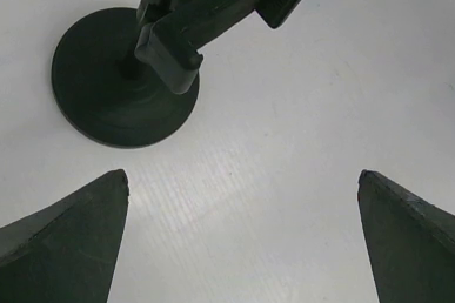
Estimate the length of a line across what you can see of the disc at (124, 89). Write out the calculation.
Real size ≈ 10.8 cm
Opposite edges: (69, 30), (167, 136)
Size in pixels = √((167 - 69)² + (136 - 30)²) = 144 px
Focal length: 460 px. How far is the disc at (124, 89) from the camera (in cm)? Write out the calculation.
Distance from the camera = focal length · real size / size in pixels = 460 · 10.8 / 144 = 34.5 cm
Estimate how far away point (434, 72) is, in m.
0.481
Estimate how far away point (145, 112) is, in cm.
35.0
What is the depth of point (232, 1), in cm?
19.7
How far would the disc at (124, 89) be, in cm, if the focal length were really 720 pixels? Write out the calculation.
Distance from the camera = focal length · real size / size in pixels = 720 · 10.8 / 144 = 54.0 cm
